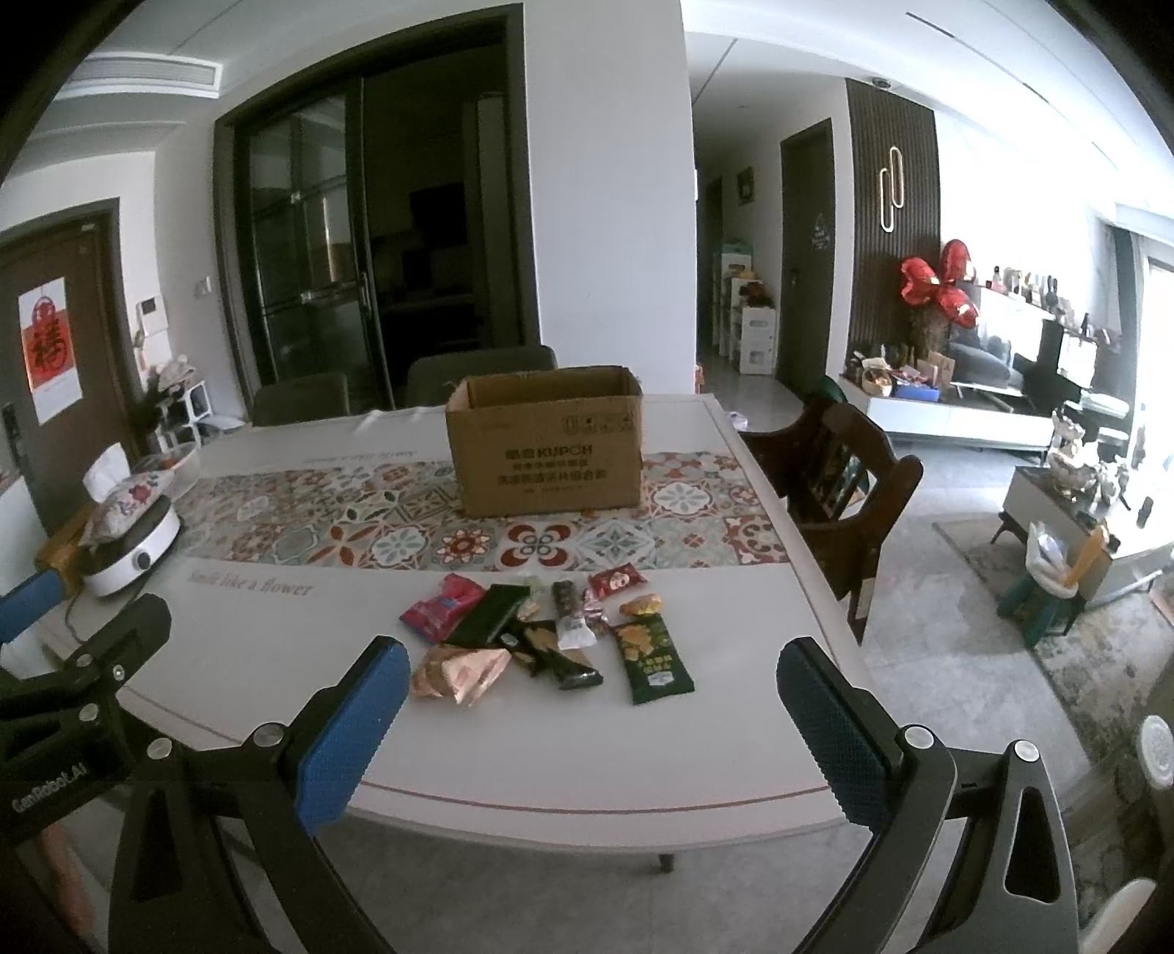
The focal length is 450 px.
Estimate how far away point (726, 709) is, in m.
0.320
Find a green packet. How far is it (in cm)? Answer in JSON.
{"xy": [654, 667], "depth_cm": 34.8}
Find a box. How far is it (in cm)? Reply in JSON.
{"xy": [540, 442], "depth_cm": 51.4}
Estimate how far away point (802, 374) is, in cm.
301.1
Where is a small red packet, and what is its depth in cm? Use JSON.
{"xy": [613, 581], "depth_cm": 43.6}
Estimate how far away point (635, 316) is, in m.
1.565
